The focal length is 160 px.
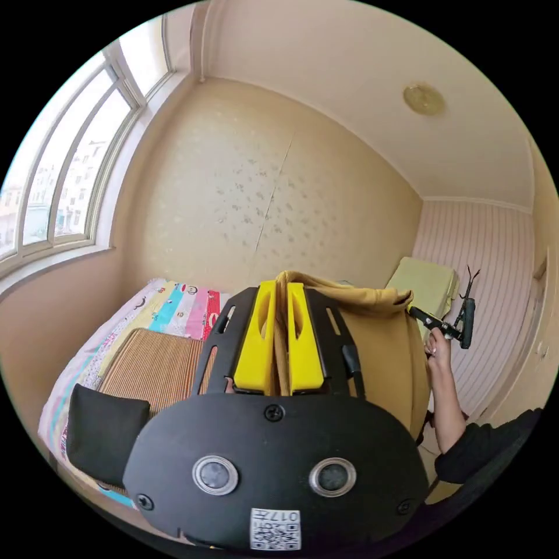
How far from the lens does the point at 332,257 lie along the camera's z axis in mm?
1975

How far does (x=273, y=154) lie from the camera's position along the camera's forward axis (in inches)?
55.34

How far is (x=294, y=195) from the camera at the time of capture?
5.289 ft

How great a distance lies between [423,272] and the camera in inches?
75.92

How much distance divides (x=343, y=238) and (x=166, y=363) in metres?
2.108

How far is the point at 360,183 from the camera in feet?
5.675

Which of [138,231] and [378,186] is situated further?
[378,186]

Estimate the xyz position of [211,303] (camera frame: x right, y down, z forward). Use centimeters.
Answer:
(-64.9, 16.8, 142.6)

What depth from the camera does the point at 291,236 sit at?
175.4 cm

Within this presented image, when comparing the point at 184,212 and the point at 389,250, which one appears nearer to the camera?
the point at 184,212

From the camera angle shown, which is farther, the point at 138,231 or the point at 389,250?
the point at 389,250

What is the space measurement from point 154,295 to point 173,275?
0.415 meters

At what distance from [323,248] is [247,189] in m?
1.088

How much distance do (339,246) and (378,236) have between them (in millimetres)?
721

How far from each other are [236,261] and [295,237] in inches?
27.38

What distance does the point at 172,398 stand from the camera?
0.501m

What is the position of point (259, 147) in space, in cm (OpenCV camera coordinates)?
(-23.7, -142.3, 134.8)

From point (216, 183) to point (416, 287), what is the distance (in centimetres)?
291.6

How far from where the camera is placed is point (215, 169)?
1335 millimetres

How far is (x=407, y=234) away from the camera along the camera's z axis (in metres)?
2.281

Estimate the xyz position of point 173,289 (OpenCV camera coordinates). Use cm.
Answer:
(-105.7, 4.8, 139.1)
